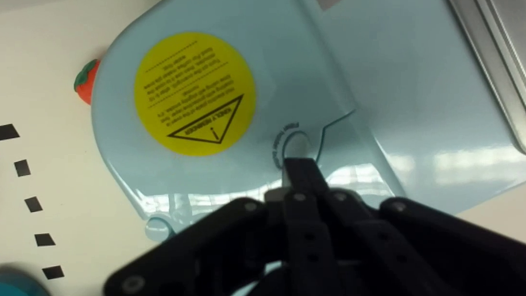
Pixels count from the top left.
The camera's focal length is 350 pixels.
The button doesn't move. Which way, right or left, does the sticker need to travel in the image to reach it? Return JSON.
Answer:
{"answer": "right"}
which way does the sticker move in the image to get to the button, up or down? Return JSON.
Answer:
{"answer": "down"}
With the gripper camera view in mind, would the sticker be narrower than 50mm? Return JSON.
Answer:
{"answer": false}
